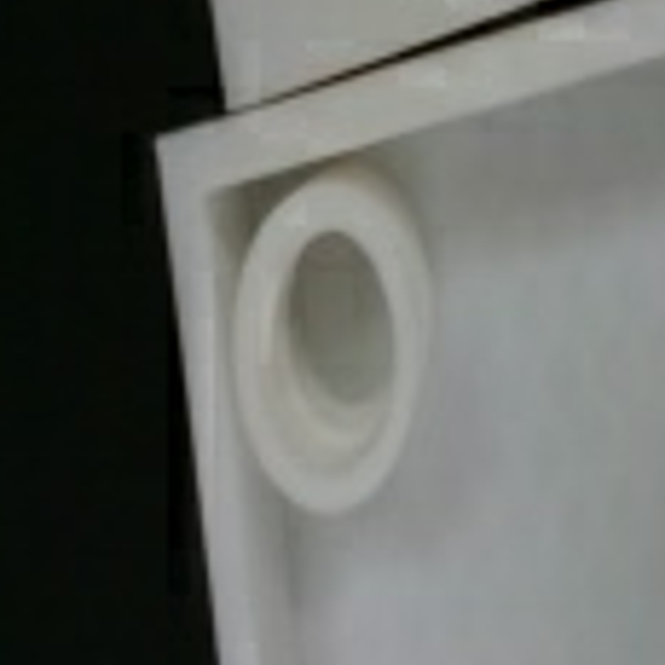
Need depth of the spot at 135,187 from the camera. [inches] It's about 7.7 inches away.
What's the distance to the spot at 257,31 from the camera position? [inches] It's about 6.4 inches away.
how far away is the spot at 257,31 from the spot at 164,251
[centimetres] That's roughly 4.5 centimetres.
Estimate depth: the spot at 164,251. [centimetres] Roughly 19.6 centimetres from the viewpoint.
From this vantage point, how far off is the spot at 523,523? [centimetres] About 18.2 centimetres from the camera.
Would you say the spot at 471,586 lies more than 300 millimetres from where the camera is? nope
